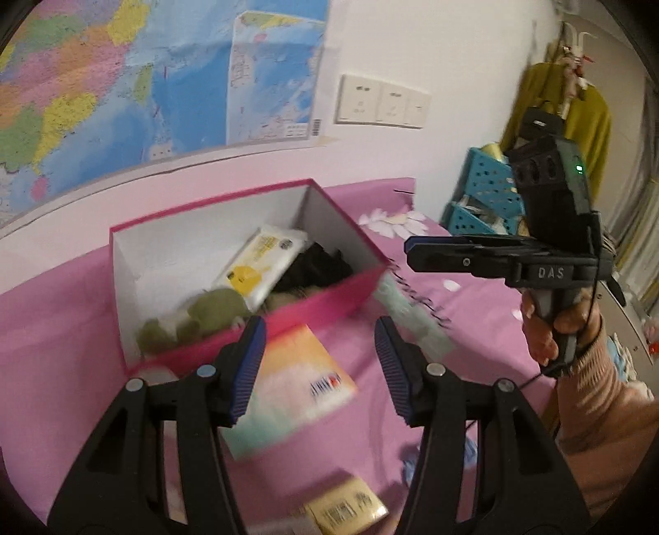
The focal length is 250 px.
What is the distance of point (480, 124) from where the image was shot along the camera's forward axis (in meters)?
0.62

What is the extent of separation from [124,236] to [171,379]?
20.2 cm

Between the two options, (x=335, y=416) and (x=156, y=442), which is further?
(x=335, y=416)

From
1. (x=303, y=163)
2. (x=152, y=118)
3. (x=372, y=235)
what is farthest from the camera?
(x=372, y=235)

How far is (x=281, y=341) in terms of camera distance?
0.23 meters

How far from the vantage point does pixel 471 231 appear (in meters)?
0.79

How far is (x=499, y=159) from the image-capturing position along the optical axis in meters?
0.62

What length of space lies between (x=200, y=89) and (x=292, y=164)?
0.630 ft

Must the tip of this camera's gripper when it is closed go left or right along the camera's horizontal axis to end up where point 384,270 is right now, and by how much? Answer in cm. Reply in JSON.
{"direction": "right", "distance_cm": 7.2}

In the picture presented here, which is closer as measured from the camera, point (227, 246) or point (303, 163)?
point (227, 246)

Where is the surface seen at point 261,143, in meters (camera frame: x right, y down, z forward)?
(-0.083, -0.164, 0.330)

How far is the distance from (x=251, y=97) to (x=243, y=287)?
242 millimetres

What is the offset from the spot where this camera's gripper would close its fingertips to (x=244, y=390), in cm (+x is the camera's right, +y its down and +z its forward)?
(-2.7, 1.2, -5.2)

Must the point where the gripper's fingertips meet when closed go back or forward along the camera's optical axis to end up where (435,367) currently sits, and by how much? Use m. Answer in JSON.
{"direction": "back", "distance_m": 0.056}

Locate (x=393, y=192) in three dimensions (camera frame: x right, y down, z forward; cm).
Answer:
(17.0, -15.0, 55.0)

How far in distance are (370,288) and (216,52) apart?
341 millimetres

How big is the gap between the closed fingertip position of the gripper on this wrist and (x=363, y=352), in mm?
182

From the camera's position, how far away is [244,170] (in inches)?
13.53

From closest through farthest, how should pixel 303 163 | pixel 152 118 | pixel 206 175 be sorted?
1. pixel 152 118
2. pixel 206 175
3. pixel 303 163

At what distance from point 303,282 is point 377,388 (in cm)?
15.2

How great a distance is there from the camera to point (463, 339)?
31.5 centimetres

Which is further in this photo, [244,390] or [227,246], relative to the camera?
[227,246]

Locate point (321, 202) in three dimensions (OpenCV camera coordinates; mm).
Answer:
(3, -77, 345)

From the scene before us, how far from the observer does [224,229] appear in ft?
1.08

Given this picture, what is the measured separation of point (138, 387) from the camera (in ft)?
0.20

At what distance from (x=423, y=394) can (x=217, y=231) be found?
318mm

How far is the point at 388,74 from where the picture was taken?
0.35 m
